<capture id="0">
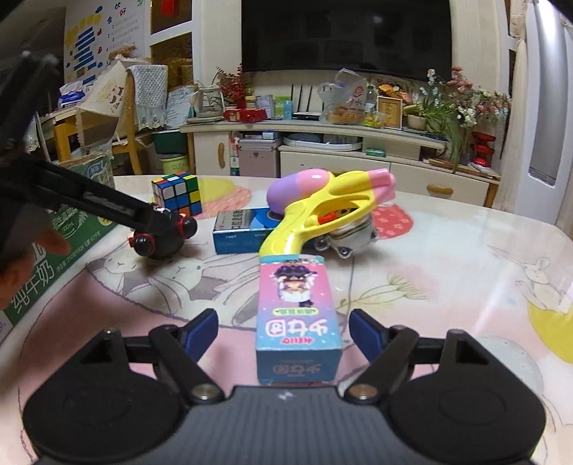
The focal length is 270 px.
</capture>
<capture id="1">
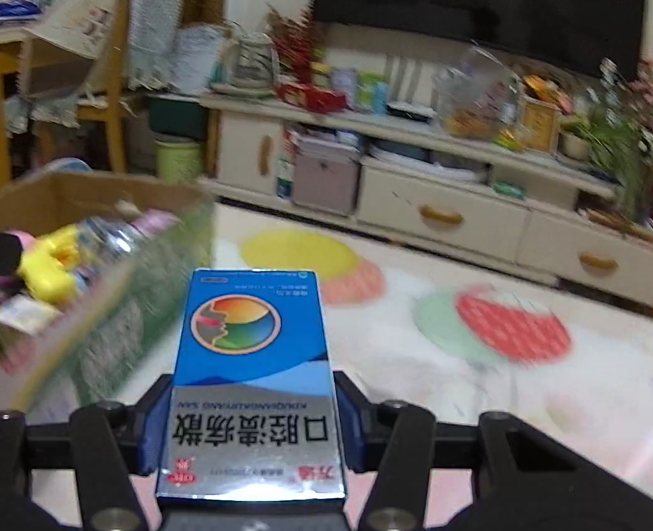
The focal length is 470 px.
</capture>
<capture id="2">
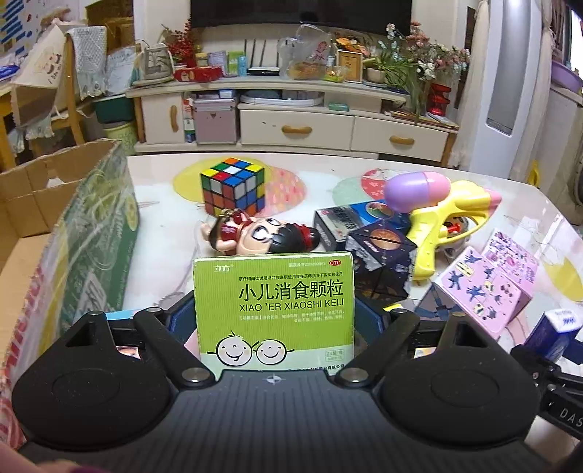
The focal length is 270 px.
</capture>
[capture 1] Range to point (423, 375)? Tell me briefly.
Close to 37.5 centimetres.
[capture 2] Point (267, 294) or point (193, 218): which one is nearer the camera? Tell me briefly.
Pretty sure it's point (267, 294).
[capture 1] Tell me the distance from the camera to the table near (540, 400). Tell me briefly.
I'd estimate 35.9 centimetres.
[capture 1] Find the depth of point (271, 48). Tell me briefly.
About 146.9 centimetres.
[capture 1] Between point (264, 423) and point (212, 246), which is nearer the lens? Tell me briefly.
Point (264, 423) is closer.
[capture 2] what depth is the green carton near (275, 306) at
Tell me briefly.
The camera is 11.4 centimetres from the green carton near (275, 306).
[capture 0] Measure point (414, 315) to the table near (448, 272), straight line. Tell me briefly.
7.6 centimetres
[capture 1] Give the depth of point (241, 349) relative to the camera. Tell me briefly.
11.8 centimetres.
